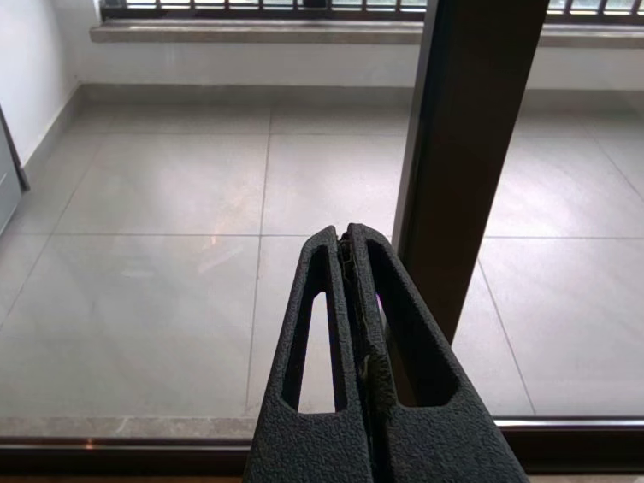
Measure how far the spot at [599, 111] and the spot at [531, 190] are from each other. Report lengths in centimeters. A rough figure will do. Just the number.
60

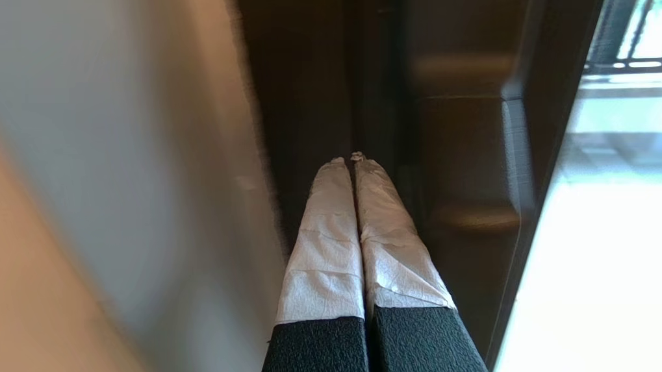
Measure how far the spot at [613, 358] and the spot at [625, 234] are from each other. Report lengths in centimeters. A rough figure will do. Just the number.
52

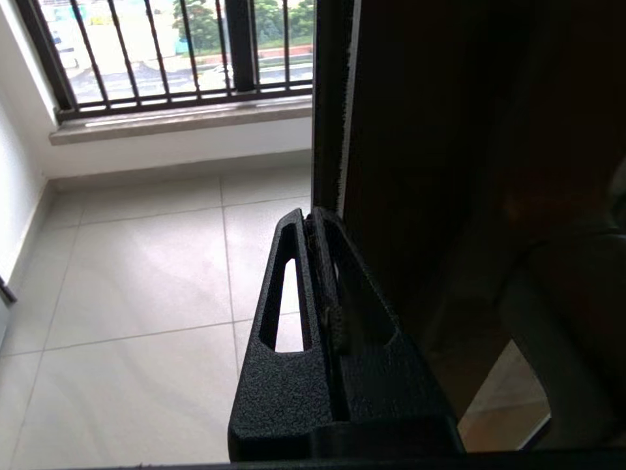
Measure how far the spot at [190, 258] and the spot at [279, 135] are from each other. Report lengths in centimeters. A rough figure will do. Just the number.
72

